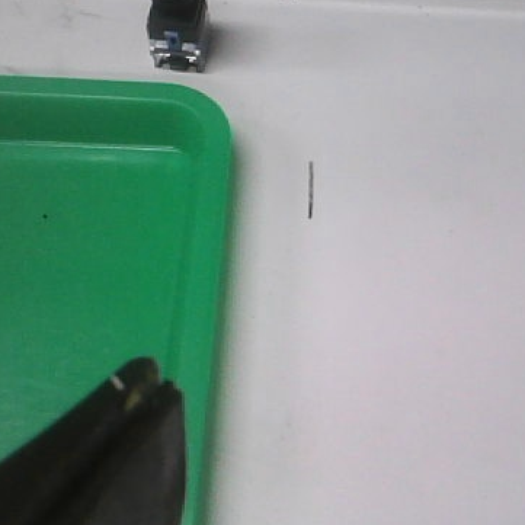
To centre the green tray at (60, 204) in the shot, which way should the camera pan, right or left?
Left.
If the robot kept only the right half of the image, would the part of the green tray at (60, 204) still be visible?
No.
